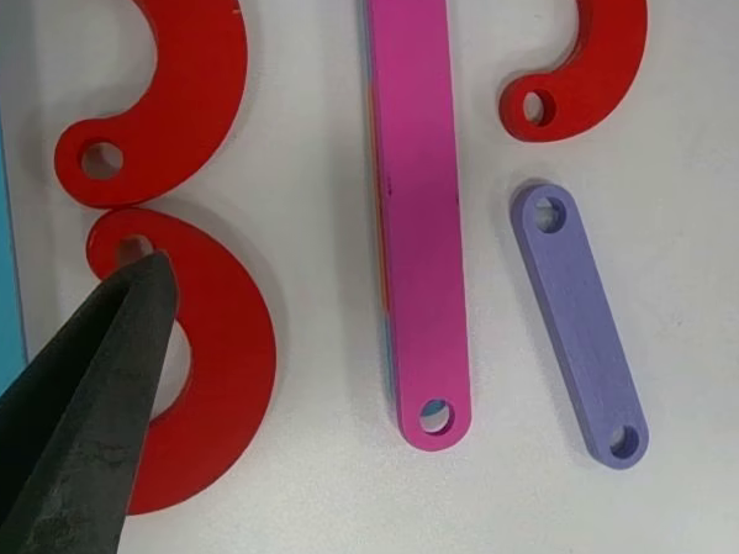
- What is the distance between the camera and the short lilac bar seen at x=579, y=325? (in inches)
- 8.8 in
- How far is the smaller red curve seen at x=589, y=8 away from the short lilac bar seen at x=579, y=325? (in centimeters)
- 8.7 cm
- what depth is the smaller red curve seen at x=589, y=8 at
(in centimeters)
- 21.7 cm
